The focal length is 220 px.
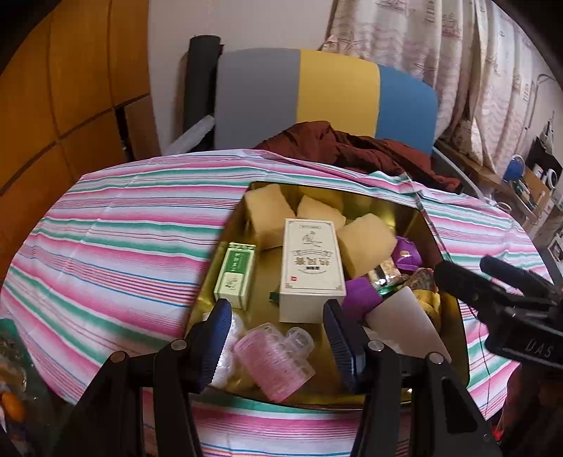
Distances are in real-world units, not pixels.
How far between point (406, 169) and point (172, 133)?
52.10 inches

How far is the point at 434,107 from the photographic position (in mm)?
725

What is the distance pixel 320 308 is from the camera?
0.168 metres

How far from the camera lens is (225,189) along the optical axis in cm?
38.3

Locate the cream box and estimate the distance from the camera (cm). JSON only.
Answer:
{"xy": [311, 270], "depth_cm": 17.3}

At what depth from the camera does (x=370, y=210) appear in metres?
0.314

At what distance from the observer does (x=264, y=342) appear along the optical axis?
16.6cm

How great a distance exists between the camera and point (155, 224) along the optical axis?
1.040 feet

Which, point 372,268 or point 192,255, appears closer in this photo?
point 372,268

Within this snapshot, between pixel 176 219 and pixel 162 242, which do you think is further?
pixel 176 219

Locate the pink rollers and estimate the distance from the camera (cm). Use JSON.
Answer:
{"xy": [274, 362], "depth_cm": 15.5}

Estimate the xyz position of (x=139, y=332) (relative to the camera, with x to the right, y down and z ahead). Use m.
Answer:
(-0.156, 0.099, 0.196)

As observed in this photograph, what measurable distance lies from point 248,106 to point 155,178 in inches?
24.58

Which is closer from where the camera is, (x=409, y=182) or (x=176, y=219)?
(x=176, y=219)

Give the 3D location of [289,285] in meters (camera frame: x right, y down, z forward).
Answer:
(0.009, 0.030, 0.162)

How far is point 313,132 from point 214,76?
2.202 ft

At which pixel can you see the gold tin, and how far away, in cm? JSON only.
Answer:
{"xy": [431, 245], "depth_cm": 24.5}

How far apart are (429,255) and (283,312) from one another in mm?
224

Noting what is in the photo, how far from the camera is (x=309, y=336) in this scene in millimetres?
172

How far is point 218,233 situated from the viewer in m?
0.306
